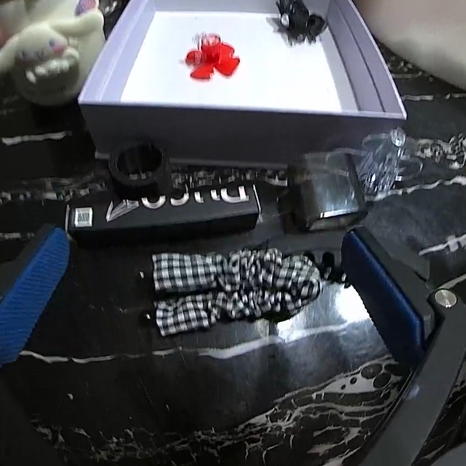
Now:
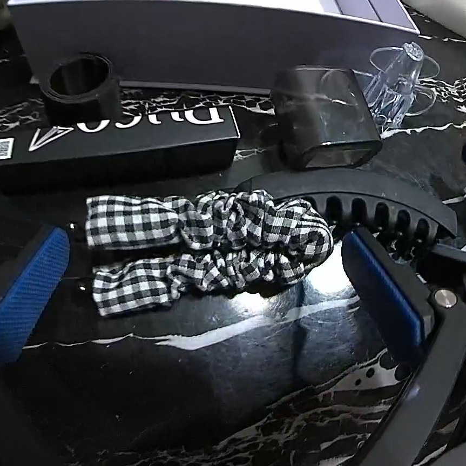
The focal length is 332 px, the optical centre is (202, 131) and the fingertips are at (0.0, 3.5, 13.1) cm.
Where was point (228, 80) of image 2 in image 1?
[253, 158]
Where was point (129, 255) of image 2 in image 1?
[182, 294]
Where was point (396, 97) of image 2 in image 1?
[385, 169]
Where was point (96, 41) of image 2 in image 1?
[150, 132]
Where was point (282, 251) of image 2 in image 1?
[287, 292]
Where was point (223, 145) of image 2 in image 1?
[248, 217]
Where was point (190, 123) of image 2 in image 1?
[225, 202]
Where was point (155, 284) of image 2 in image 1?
[200, 313]
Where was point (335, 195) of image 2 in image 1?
[329, 251]
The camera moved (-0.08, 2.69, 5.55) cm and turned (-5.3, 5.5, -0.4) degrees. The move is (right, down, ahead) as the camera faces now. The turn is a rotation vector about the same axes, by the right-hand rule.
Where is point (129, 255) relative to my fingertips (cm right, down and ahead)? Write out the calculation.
Match in image 1: (182, 294)
Lens distortion: large, but it mostly cancels out here
With the camera's turn undone = (182, 294) rotated by (5.3, -5.5, 0.4) degrees = (150, 259)
Disparity in x = 150 - 129 = 21 px
Pixels from centre = 150 - 202 = -52 px
Depth = (focal length · move right - pixels from centre · move ahead) / disparity = (332 · (-0.08) - (-52) · 5.55) / 21 = (-26.56 - (-288.6)) / 21 = 262.04 / 21 = 12.5 cm
Right of the camera ≈ -2.9 cm
Down from the camera ≈ 5.0 cm
Offset = (right, down, depth) - fingertips = (-2.9, 5.0, 12.5) - (0.0, 3.5, 13.1) = (-2.9, 1.5, -0.6) cm
Between the fingers? maybe
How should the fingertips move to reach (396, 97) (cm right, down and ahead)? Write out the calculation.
Match in image 1: (385, 169)
Lens distortion: large, but it mostly cancels out here
With the camera's turn undone = (385, 169) rotated by (5.3, -5.5, 0.4) degrees = (344, 138)
Disparity in x = 344 - 396 = -52 px
Pixels from centre = 344 - 202 = 142 px
Depth = (focal length · move right - pixels from centre · move ahead) / disparity = (332 · (-0.08) - 142 · 5.55) / (-52) = (-26.56 - 788.1) / (-52) = -814.66 / (-52) = 15.7 cm
Right of the camera ≈ 10.5 cm
Down from the camera ≈ -1.8 cm
Offset = (right, down, depth) - fingertips = (10.5, -1.8, 15.7) - (0.0, 3.5, 13.1) = (10.5, -5.3, 2.6) cm
Between the fingers? no
